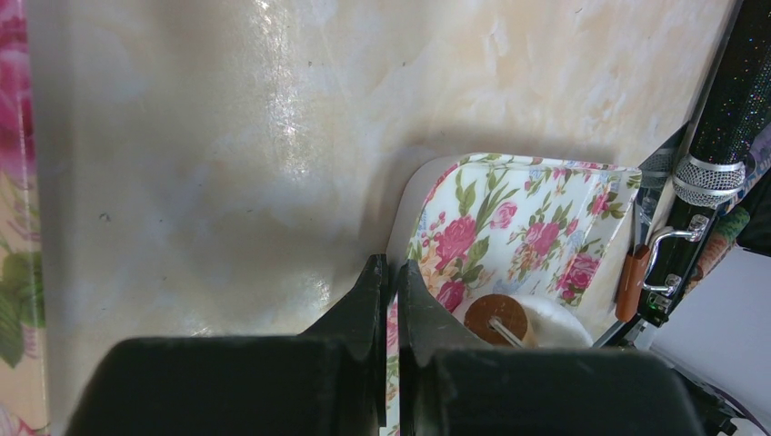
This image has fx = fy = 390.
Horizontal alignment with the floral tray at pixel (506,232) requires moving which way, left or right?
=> right
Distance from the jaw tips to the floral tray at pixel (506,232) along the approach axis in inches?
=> 1.8 inches
